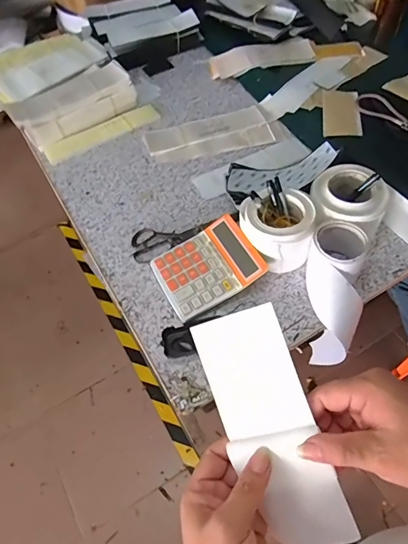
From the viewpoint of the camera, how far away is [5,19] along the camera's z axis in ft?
6.054

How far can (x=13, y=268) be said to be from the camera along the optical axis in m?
1.607

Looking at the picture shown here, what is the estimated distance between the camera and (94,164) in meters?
0.921

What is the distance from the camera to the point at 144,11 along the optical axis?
3.896 feet

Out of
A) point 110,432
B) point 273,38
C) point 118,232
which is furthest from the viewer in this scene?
point 110,432

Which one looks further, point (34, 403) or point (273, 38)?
point (34, 403)

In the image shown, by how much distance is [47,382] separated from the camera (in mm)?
1371

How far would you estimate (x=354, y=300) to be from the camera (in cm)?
67.2

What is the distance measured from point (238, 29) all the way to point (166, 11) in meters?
0.233

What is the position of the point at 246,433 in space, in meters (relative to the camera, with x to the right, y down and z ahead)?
(0.036, 0.136, 0.343)

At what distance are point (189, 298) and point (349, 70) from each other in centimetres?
73.7

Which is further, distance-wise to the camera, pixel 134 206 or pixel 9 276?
pixel 9 276

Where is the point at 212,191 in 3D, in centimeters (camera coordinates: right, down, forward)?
(1.8, -17.0, 85.3)

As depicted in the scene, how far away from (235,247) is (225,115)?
0.427 meters

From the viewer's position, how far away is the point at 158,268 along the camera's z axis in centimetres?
73.8

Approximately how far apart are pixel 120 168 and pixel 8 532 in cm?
105.3

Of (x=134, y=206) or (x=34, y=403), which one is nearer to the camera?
(x=134, y=206)

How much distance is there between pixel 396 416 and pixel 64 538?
3.938 ft

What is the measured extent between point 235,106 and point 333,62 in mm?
262

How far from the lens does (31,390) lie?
1363mm

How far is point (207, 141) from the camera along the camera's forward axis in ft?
3.095

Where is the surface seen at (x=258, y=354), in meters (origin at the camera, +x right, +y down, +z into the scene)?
(0.045, 0.068, 0.333)

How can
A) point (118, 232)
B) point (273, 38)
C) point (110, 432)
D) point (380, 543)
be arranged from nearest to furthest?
point (380, 543) < point (118, 232) < point (273, 38) < point (110, 432)
